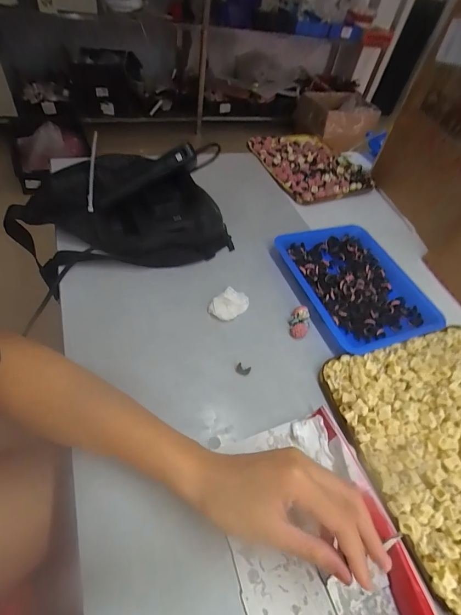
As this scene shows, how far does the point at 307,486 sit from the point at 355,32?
271.4cm

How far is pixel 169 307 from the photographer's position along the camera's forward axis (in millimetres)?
403

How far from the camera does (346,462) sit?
29.6 centimetres

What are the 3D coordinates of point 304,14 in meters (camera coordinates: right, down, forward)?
(0.434, -1.709, 1.857)

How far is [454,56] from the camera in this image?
470mm

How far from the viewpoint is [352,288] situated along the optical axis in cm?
44.1

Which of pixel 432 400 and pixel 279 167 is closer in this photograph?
pixel 432 400

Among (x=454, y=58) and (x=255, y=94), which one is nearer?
(x=454, y=58)

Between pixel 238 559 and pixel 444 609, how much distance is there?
17.2 centimetres

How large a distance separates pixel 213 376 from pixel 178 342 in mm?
59

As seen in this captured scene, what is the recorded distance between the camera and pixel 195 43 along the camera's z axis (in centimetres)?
171.4

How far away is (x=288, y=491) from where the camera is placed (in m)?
0.217

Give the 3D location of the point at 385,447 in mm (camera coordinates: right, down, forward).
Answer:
(156, 141, 320)

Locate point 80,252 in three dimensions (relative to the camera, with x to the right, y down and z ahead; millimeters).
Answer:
(-202, -75, 430)

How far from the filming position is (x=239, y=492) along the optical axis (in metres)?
0.228

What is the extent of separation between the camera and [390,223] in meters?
0.691

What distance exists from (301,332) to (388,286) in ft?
0.569

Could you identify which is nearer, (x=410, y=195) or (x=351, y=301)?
(x=351, y=301)

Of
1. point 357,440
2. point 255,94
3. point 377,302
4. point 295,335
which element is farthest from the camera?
point 255,94

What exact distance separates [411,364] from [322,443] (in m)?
0.149

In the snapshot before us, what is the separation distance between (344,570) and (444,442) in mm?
172

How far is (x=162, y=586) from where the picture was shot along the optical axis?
0.821 feet

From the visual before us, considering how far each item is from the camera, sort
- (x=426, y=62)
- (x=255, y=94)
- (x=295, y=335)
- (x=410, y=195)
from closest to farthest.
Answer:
(x=295, y=335) → (x=426, y=62) → (x=410, y=195) → (x=255, y=94)
